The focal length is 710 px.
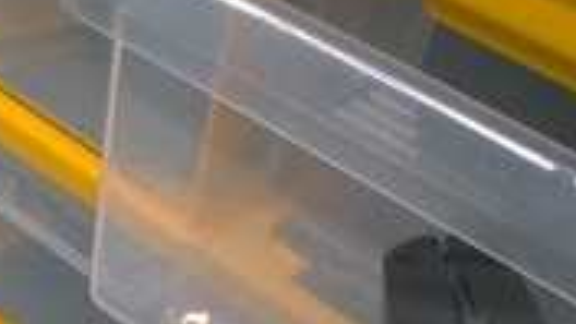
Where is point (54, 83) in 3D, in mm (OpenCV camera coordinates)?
(-64, -21, 212)

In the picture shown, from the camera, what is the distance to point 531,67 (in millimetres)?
130

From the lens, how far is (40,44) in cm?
21.0

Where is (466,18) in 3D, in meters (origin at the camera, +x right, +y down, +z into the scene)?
(0.033, -0.026, 0.131)

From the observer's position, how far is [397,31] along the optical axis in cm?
14.5

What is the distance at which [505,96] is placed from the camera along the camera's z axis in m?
0.137

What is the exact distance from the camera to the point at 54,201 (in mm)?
216

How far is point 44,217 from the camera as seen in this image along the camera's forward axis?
0.217m

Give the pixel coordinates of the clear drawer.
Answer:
[345,184]

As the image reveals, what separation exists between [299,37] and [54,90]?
0.443 ft

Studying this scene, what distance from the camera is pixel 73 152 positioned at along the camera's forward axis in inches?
8.32

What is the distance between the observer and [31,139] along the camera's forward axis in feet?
0.711
